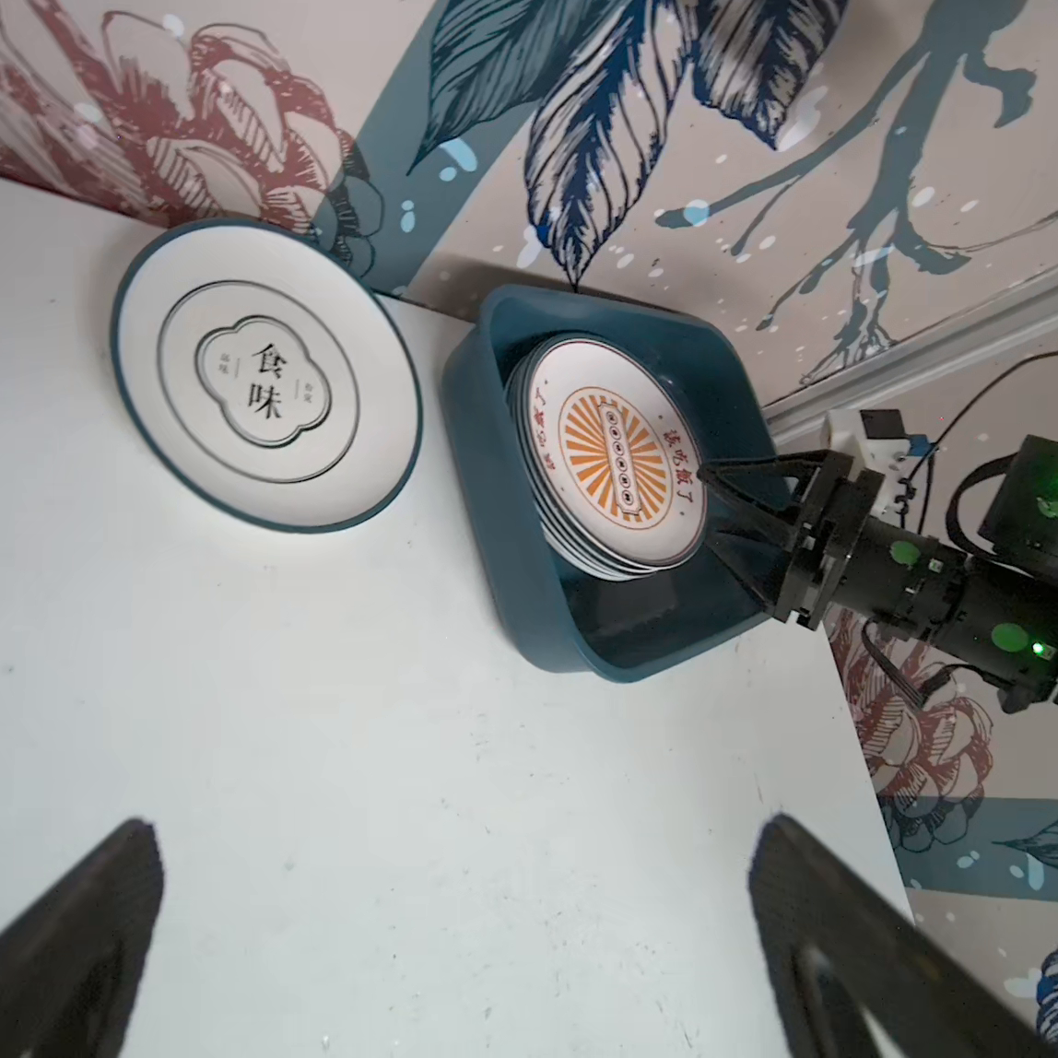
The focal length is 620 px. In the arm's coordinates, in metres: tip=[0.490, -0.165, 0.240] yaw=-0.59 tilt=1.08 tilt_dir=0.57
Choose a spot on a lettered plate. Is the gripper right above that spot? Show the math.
Lettered plate: at (269, 387)
Where the gripper would land: (116, 845)
Gap right in the picture ≈ 0.028 m
Gap up in the picture ≈ 0.215 m
Picture right, in the arm's axes = (cos(yaw), sin(yaw)) = (cos(-0.59), sin(-0.59)) = (0.831, -0.556)
Picture up, in the arm's axes = (-sin(yaw), cos(yaw)) = (0.556, 0.831)
Move = gap right · picture right + gap up · picture up = 0.028 · (0.831, -0.556) + 0.215 · (0.556, 0.831) = (0.143, 0.163) m
New position = tip + move = (0.490, -0.165) + (0.143, 0.163) = (0.633, -0.002) m
Distance to move = √(0.143² + 0.163²) = 0.217 m
Lined up (within 0.02 m)? 0.217 ≥ 0.02, so no
